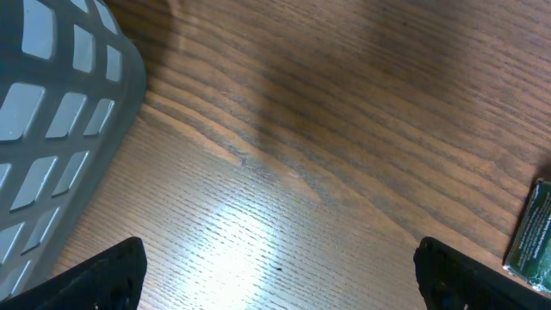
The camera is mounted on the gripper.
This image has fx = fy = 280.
the dark green ointment box at (527, 265) lateral displacement:
Right 15.5 centimetres.
the dark green ointment box at (527, 265) distance along gripper axis:
5.3 centimetres.
the dark green ointment box at (527, 265) up/down offset (gripper frame):
Down 6.4 centimetres.
